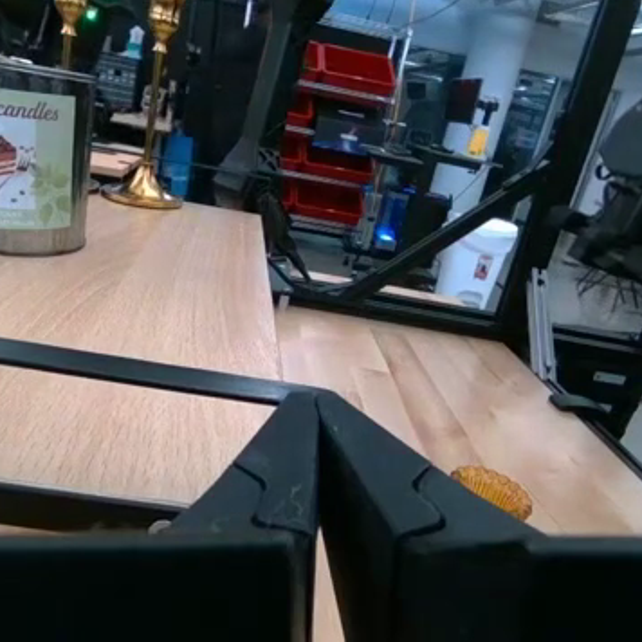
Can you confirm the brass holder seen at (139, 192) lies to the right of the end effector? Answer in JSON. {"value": false}
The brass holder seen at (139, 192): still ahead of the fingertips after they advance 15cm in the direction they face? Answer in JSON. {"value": true}
